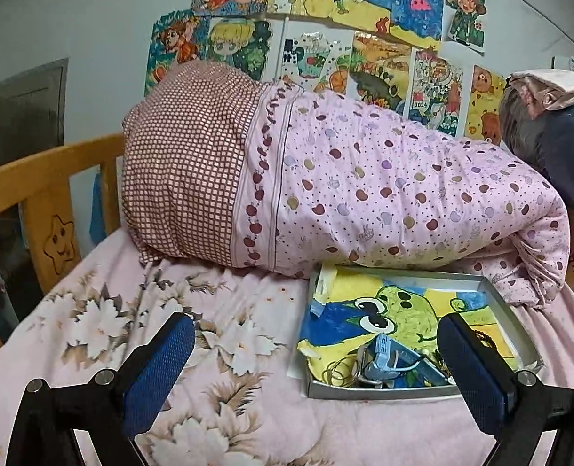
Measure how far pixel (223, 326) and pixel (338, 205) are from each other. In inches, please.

The real-world distance between pixel (223, 326) and pixel (338, 205) is approximately 9.5 inches.

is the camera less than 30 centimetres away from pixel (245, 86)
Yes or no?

No.

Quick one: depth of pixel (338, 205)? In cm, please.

Pixel (338, 205) is at a depth of 42.2 centimetres.

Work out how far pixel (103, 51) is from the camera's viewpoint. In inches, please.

The distance between the lens and pixel (103, 51) is 34.5 inches.

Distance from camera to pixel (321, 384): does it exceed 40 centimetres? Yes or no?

No.

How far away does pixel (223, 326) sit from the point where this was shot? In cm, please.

The z-distance from the camera to pixel (223, 326) is 37.6 centimetres.

